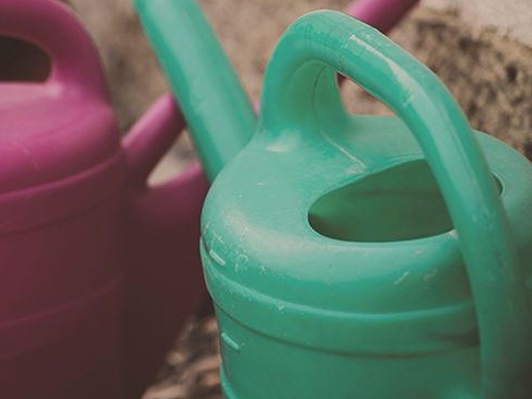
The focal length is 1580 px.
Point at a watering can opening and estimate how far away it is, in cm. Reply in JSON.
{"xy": [385, 207], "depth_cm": 93.8}
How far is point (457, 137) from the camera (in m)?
0.81
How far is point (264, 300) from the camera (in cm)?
85.5
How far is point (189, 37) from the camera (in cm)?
106.7
